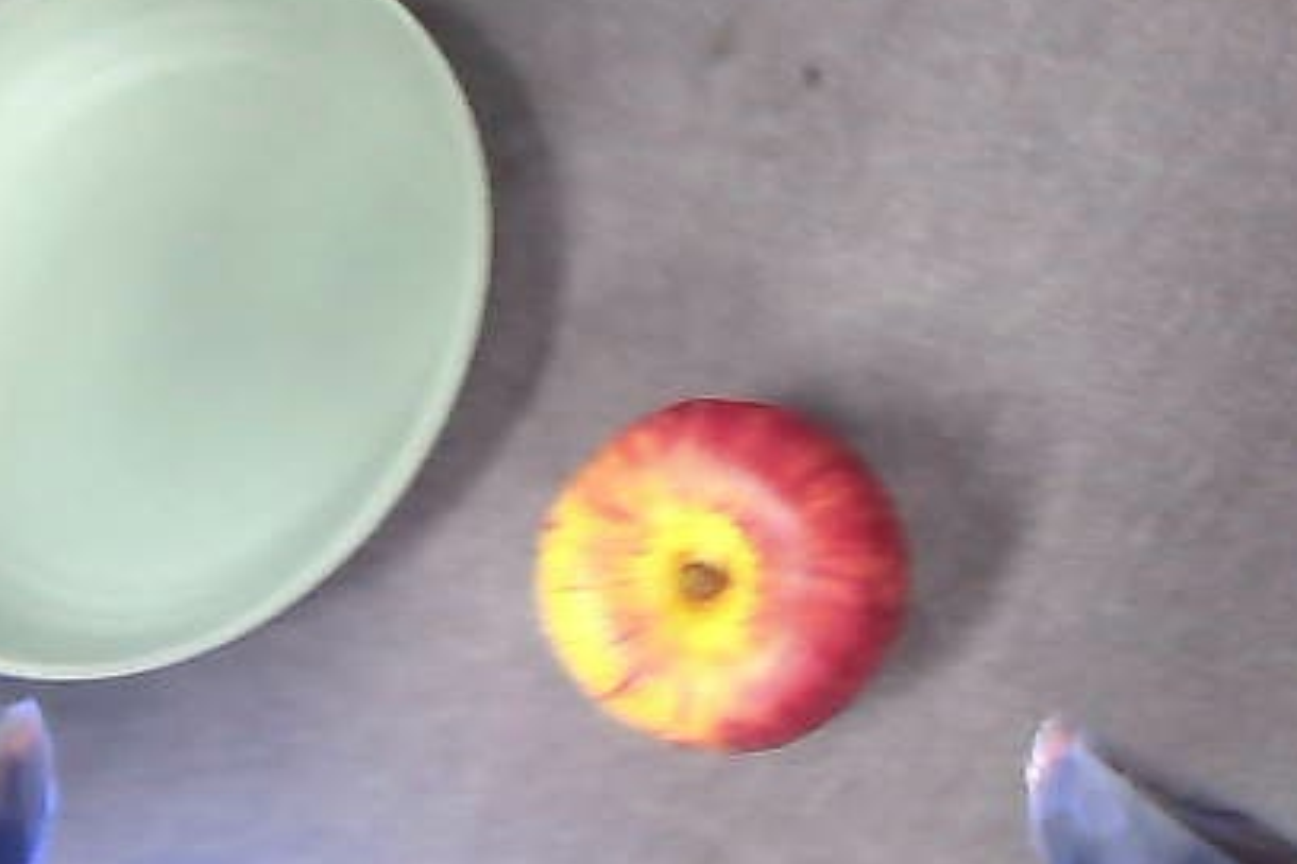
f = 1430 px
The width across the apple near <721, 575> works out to 6.6 centimetres.
